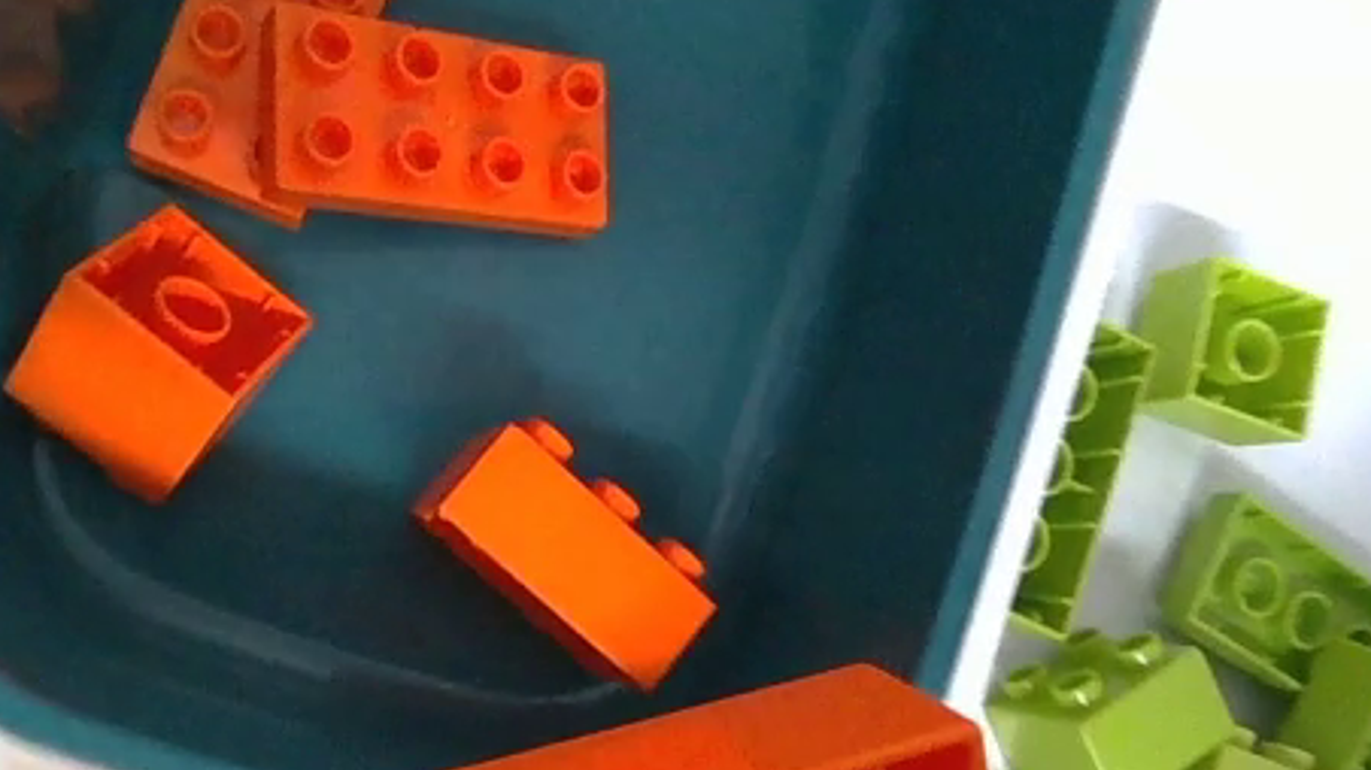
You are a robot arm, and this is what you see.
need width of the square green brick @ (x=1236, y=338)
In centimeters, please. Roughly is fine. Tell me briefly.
4 centimeters wide.
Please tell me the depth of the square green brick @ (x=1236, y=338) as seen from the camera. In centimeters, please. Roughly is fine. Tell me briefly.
25 centimeters or so.
